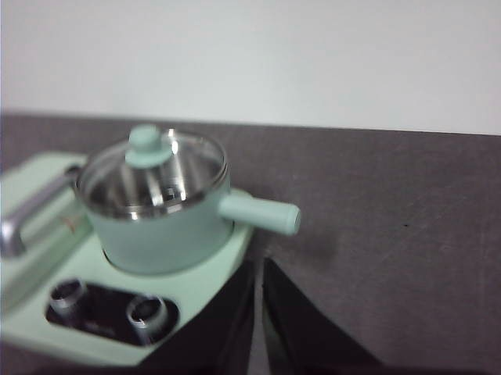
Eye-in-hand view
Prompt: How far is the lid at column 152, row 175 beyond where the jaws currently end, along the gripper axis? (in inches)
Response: 9.5 in

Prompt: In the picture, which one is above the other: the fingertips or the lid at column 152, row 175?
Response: the lid at column 152, row 175

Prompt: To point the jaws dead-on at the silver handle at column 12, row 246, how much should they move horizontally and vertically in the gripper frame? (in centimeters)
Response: left by 23.8 cm, down by 10.8 cm

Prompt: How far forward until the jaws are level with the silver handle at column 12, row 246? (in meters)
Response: 0.197 m

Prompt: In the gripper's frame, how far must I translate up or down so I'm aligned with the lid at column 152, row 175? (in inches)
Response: down by 2.0 in

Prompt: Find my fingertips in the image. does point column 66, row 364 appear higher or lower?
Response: lower

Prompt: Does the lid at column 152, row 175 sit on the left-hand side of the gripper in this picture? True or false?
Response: true

